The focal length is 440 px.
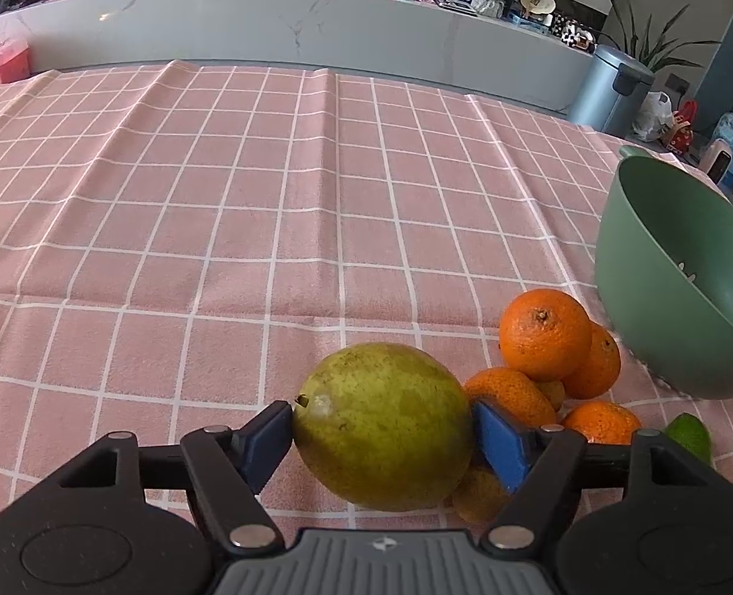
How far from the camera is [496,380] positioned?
0.569ft

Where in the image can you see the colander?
(695, 287)

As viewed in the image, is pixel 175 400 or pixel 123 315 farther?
pixel 123 315

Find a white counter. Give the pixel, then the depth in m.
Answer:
(264, 22), 1.312 m

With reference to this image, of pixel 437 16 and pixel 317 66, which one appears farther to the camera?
pixel 317 66

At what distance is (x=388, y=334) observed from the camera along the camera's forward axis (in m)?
0.23

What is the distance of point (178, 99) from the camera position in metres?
0.36

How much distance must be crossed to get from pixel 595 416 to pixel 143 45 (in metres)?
1.78

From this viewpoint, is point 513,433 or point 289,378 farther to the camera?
point 289,378

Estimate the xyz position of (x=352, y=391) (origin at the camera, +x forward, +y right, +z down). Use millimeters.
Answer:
(132, -4, 28)

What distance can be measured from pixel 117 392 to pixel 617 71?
161.0 centimetres

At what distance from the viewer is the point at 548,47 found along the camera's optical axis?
4.615 ft

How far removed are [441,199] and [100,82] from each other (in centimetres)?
38.7

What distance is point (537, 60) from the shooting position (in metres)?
1.45

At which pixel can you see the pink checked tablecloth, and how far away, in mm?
[205,204], 268 mm

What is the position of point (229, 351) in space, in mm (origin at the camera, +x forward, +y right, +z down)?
(201, -65, 26)

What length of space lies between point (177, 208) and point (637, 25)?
2.22 m

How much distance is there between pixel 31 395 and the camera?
0.534 feet

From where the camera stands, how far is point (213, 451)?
0.288 feet

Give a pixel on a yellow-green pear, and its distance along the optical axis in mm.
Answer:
[382, 426], 126 mm

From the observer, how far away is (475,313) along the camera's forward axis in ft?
0.80
